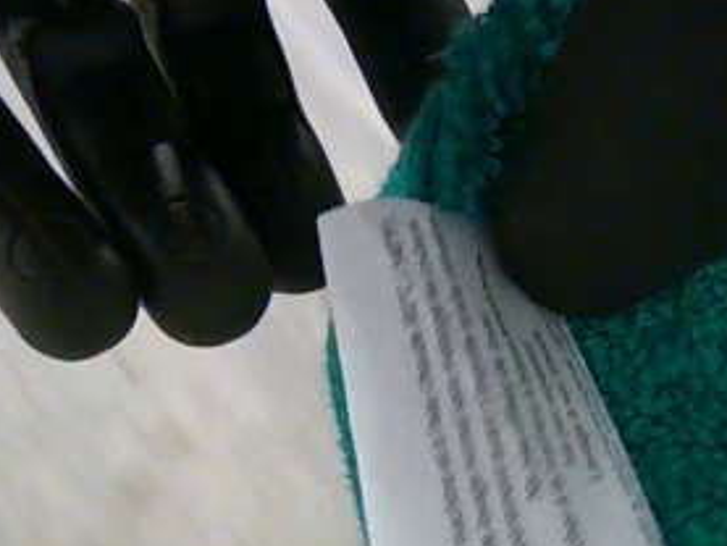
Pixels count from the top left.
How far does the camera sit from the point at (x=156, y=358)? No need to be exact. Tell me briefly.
The distance between the lens and the point at (x=156, y=358) is 0.64m.
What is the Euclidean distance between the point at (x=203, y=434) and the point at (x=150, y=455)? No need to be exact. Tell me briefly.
The 3D distance between the point at (x=203, y=434) and the point at (x=150, y=455) comes to 0.03m.
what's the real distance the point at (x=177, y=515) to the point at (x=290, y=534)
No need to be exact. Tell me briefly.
A straight line from the point at (x=177, y=515) to the point at (x=290, y=534) would be 0.07m long.
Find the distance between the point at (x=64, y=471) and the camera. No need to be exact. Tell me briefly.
Looking through the camera, the point at (x=64, y=471) is about 0.60m away.
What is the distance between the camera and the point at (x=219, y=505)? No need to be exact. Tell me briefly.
Looking through the camera, the point at (x=219, y=505) is about 0.58m away.
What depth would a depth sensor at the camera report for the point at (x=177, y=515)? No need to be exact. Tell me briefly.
Looking through the camera, the point at (x=177, y=515) is about 0.58m away.
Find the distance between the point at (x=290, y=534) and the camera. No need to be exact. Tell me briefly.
The estimated depth of the point at (x=290, y=534) from the camera is 0.57m.
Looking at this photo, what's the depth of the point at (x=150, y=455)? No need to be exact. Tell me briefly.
The z-distance from the camera to the point at (x=150, y=455) is 0.60m.
